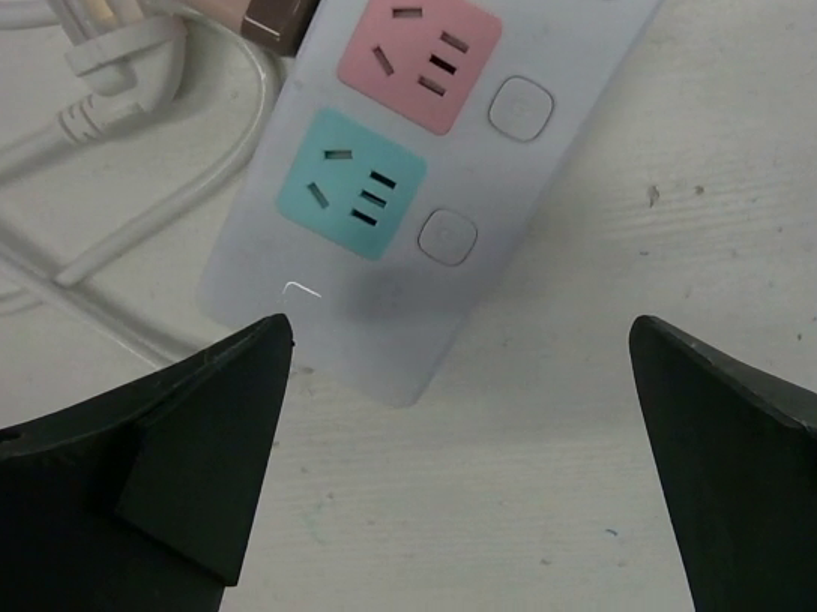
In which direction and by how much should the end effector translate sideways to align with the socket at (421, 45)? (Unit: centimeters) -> left by 1.0
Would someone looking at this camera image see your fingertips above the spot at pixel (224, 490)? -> yes
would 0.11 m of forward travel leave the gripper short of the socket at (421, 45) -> no
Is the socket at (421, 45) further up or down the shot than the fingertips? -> up
